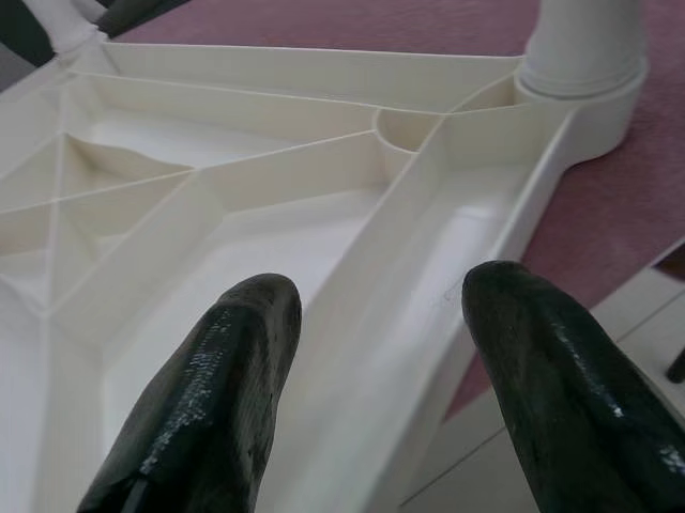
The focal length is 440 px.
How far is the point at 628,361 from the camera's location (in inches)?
2.44

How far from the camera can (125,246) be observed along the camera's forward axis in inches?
7.35

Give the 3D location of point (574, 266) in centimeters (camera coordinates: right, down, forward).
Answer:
(7.8, 0.5, 15.2)

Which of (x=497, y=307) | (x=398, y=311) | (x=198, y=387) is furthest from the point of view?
(x=398, y=311)

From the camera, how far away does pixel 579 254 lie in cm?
15.4

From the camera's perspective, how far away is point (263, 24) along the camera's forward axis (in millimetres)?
424

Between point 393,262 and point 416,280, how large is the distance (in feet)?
0.043

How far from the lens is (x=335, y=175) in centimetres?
20.0

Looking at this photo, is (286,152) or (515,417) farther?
(286,152)

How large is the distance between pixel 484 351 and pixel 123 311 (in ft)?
0.524

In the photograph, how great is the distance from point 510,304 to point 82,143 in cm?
28.9

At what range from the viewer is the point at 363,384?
0.469 feet

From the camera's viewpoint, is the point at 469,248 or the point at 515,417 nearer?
the point at 515,417

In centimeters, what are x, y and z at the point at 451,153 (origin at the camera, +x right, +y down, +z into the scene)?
(4.3, -4.2, 18.6)

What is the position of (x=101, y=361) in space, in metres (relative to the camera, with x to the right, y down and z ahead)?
(-0.103, 0.045, 0.180)

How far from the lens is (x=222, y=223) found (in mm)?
218

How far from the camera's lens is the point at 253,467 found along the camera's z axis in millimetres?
67

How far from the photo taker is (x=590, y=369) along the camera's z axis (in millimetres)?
60

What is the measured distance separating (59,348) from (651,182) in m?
0.230

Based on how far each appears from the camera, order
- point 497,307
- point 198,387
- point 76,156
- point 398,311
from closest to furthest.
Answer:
point 198,387, point 497,307, point 398,311, point 76,156

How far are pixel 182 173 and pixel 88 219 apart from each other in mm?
63

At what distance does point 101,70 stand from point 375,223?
1.315 ft
